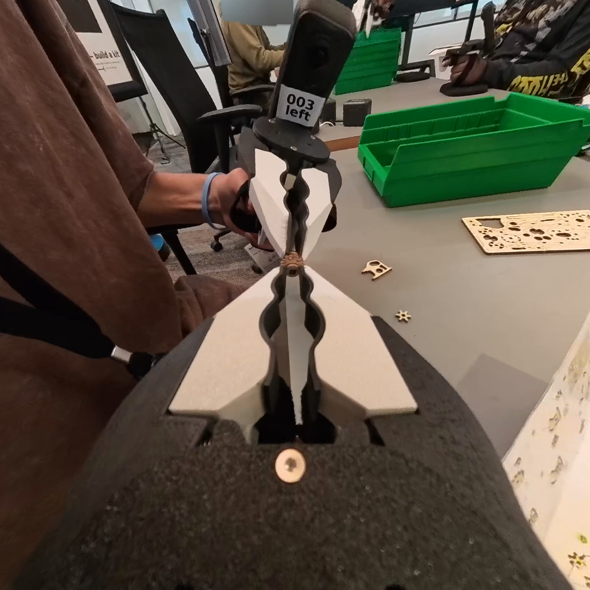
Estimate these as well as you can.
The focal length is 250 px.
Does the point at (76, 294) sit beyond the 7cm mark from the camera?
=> yes
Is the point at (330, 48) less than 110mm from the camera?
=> no
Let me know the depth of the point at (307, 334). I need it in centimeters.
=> 27.4cm
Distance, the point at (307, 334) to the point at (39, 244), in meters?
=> 0.223m
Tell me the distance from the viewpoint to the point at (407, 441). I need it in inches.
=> 2.2in
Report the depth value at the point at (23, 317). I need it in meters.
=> 0.135m
